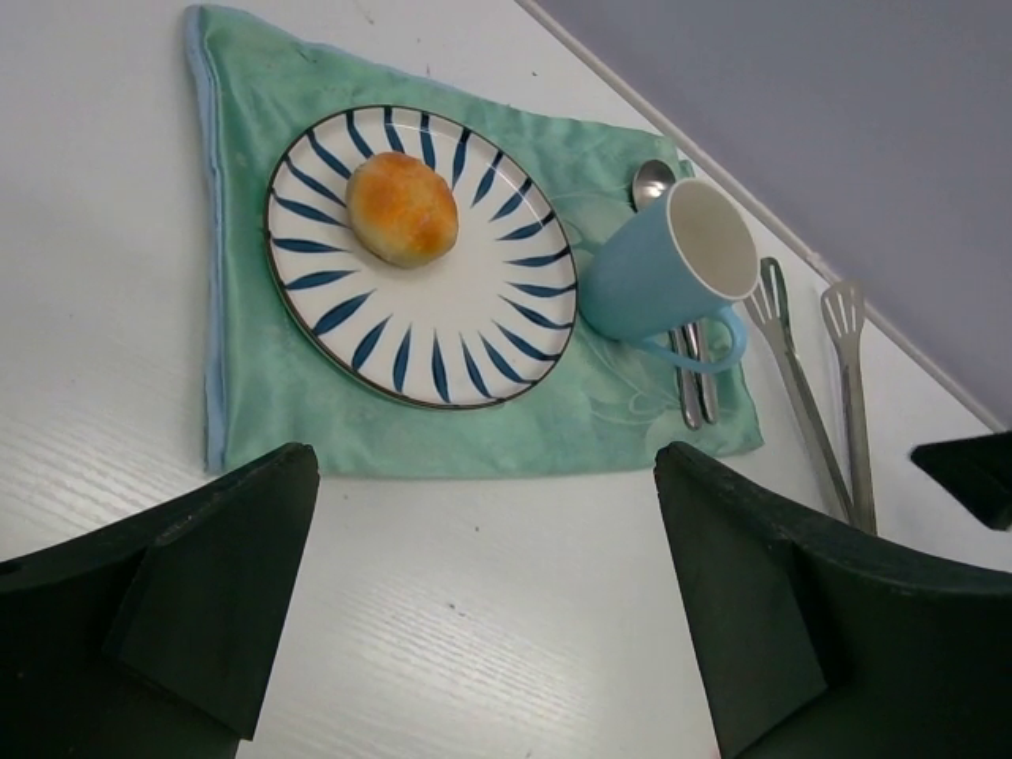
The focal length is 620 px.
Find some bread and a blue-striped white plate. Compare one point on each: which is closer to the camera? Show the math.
Bread: pixel (402, 207), depth ≈ 33.1 cm
Blue-striped white plate: pixel (473, 332), depth ≈ 37.6 cm
Comparison: 33.1 < 37.6
Answer: bread
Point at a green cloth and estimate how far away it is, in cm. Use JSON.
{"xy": [255, 396], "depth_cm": 29.2}
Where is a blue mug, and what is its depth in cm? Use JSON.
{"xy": [649, 277], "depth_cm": 37.6}
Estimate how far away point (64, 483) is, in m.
0.255
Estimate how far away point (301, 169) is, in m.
0.345
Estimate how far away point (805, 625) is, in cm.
7.9
